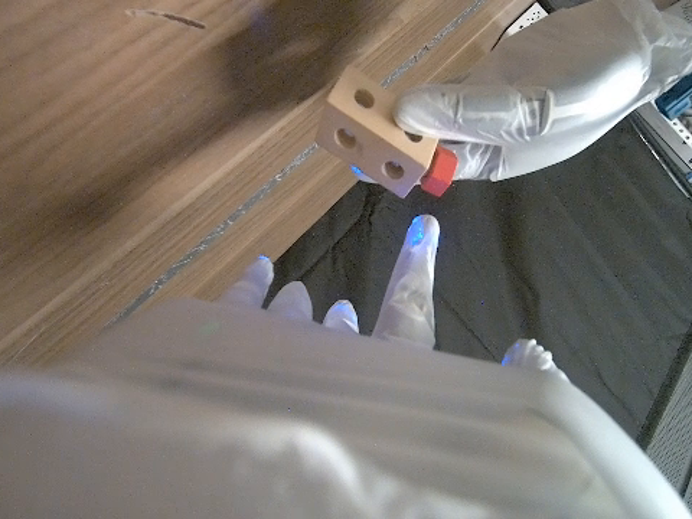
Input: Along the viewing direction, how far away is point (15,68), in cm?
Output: 11.9 centimetres.
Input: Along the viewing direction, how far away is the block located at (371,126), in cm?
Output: 16.5 centimetres.
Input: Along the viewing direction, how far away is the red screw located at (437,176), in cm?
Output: 17.6 centimetres.
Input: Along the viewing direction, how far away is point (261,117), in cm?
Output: 24.6 centimetres.
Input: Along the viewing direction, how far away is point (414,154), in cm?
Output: 16.7 centimetres.
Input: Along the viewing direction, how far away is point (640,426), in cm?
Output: 64.8 centimetres.
